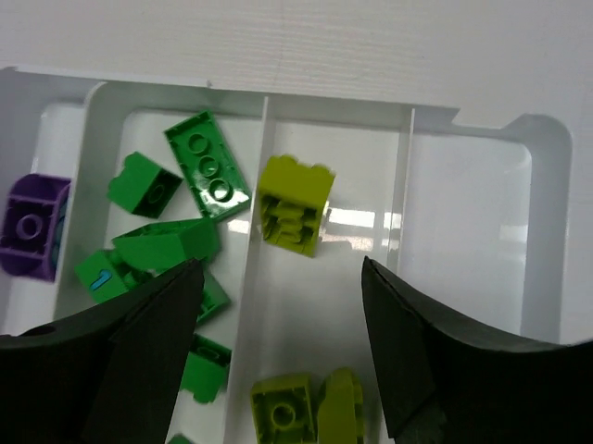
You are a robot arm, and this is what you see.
For the purple lego at [35, 207] to come early in a sideways sweep across the picture, which side should the sweep start on, left or right?

Left

In the camera image, which side of the purple lego at [35, 207], right or left, is the one farther from the gripper?

Left

